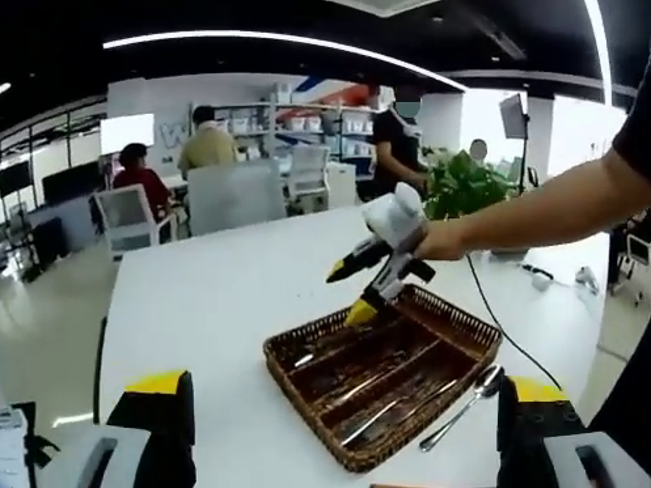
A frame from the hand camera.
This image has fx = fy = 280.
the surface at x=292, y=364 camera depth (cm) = 42.7
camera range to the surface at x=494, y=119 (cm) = 438.3
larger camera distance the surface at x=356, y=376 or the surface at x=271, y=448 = surface at x=356, y=376
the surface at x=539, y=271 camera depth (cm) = 67.8
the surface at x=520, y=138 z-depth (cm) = 162.5
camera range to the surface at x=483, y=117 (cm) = 458.1
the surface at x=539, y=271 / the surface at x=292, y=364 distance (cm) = 77.6
